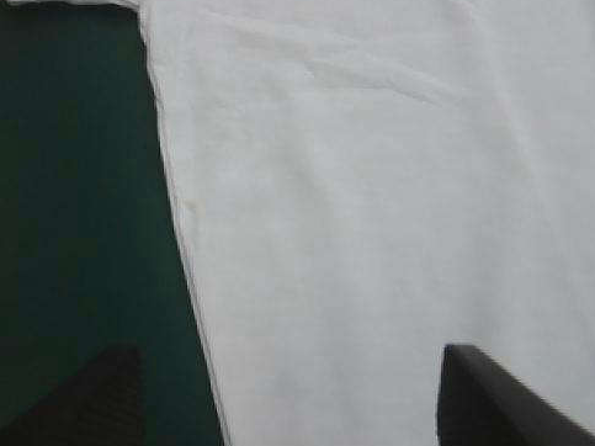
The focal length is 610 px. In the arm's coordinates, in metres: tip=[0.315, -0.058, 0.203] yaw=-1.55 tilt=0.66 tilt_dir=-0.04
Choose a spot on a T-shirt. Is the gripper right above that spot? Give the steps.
T-shirt: at (418, 184)
Spot straight below the gripper: (282, 399)
Offset right in the image ≈ 0.064 m
Offset up in the image ≈ 0.092 m
Image right, in the arm's axes = (cos(yaw), sin(yaw)) = (cos(-1.55), sin(-1.55)) = (0.021, -1.000)
Image up, in the arm's axes = (-sin(yaw), cos(yaw)) = (1.000, 0.021)
Move = offset right · image right + offset up · image up = 0.064 · (0.021, -1.000) + 0.092 · (1.000, 0.021) = (0.093, -0.062) m
Goal = tip + move = (0.315, -0.058) + (0.093, -0.062) = (0.408, -0.120) m
Length of the move = √(0.093² + (-0.062)²) = 0.112 m
Lined up (within 0.02 m)? 0.112 ≥ 0.02, so no
